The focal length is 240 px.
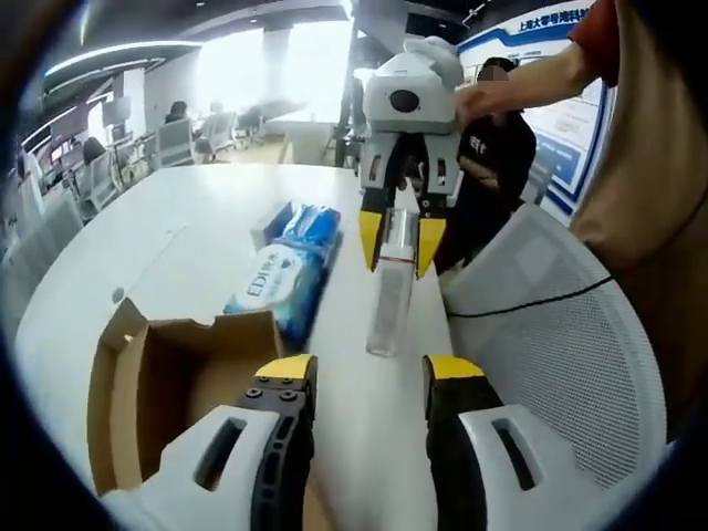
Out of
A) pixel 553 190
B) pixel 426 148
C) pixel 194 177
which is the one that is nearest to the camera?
pixel 426 148

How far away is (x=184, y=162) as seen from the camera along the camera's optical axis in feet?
6.49

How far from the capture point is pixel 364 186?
0.649 ft

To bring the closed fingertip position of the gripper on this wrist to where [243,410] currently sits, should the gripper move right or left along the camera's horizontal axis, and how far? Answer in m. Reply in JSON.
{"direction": "left", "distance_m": 0.036}

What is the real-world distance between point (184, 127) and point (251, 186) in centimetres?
244.3

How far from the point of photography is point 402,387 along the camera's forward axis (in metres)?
0.25

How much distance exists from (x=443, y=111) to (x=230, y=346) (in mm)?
307

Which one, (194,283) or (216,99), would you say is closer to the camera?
(194,283)

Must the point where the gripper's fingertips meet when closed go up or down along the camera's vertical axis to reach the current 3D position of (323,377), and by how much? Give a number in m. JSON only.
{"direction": "down", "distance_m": 0.093}

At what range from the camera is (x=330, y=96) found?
3548 mm

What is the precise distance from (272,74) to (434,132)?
4.98 metres

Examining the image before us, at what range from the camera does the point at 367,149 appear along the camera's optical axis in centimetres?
19.6

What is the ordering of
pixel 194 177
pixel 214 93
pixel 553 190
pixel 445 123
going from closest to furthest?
pixel 445 123, pixel 194 177, pixel 553 190, pixel 214 93

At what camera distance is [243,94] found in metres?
3.40

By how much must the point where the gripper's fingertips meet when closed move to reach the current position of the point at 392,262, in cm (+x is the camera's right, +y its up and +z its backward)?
(2.4, 4.6, -5.1)

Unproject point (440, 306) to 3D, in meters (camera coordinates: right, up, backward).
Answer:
(0.124, -0.081, -0.359)

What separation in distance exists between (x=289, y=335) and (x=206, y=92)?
17.955ft

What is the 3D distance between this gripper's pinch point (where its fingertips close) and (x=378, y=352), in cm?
5.8

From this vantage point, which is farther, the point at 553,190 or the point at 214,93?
the point at 214,93

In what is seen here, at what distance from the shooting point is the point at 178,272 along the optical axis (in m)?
0.33

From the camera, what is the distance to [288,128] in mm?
2037

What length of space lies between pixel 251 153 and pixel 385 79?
12.979ft

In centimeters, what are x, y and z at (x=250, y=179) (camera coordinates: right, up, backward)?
(-36.9, 25.1, -66.9)

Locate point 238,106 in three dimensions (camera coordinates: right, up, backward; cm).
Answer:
(-256.5, 306.8, -354.7)

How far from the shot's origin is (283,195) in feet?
1.96
